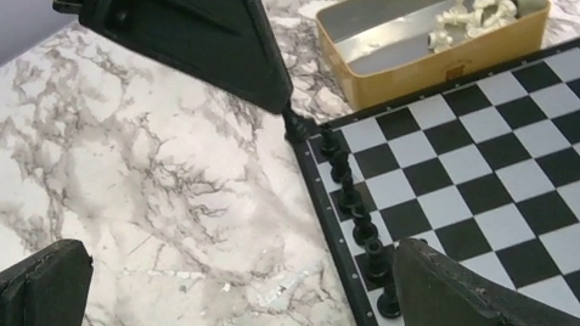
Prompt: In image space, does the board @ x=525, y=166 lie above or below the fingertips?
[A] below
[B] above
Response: B

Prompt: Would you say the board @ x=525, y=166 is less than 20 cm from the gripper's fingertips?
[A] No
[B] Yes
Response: A

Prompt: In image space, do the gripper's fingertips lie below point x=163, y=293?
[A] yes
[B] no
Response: B

